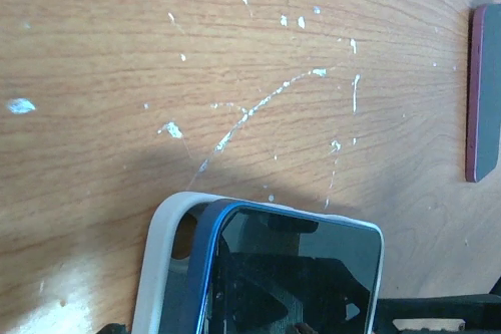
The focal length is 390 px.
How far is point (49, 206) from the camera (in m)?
0.106
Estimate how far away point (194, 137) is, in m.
0.137
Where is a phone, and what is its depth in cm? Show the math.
Pixel: (490, 19)
Endpoints: (479, 180), (491, 4)
Apparent size = sqrt((491 - 479)^2 + (180 - 4)^2) = 176 px
Real size: about 14.6 cm
Depth = focal length * real size / apparent size = 390 * 14.6 / 176 = 32.4 cm
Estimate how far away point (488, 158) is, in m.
0.361
